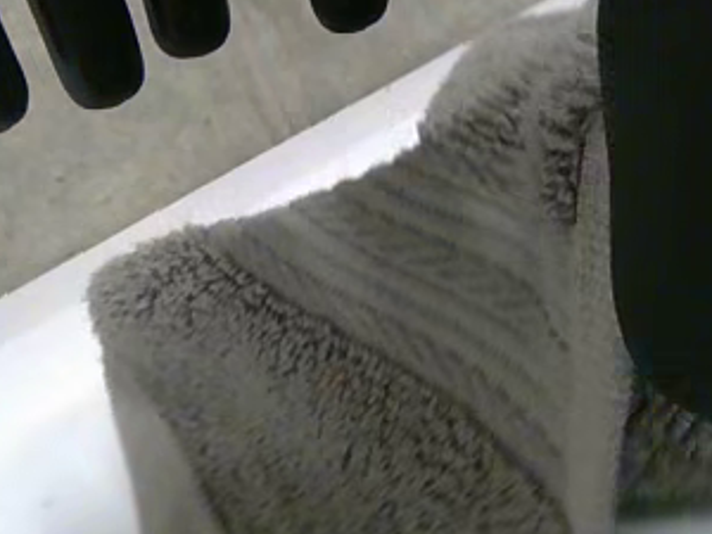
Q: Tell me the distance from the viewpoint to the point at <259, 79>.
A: 26.0 inches.
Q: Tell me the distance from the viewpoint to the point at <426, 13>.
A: 28.0 inches.
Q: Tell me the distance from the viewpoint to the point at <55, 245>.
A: 24.1 inches.
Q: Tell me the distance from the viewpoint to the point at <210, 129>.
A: 25.6 inches.
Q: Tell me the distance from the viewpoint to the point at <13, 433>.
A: 13.6 inches.
